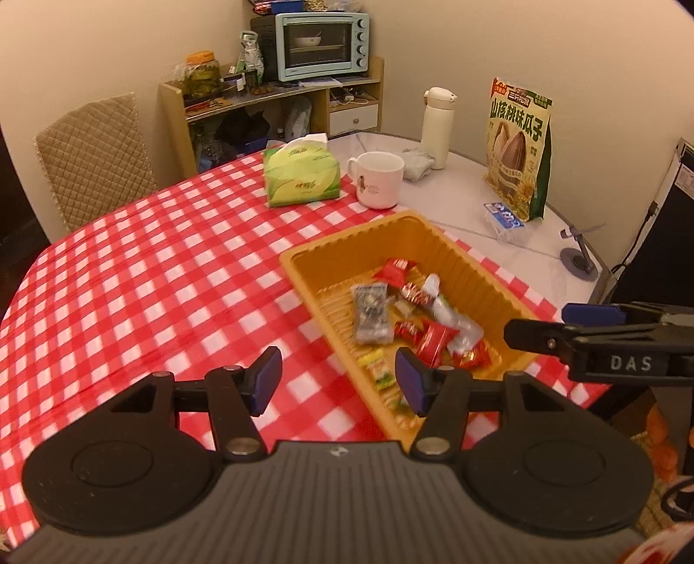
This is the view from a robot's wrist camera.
Is the white mug @ (377, 177) farther from the camera than the grey cloth @ (417, 161), or is it the other way around? The more distant is the grey cloth.
Edge to edge, how wide is the green tissue pack @ (302, 171) (millimetres)? No need to be exact. Maybe 133mm.
Report the point-to-point distance between the grey cloth @ (417, 161) and the green tissue pack @ (302, 171). I need it in millimetres. No need to be exact. About 267mm apart.
Tell me how far into the scene the green tissue pack @ (302, 171) sits, measured from the camera. I need it in millimetres. No need to be exact. Roughly 544mm.
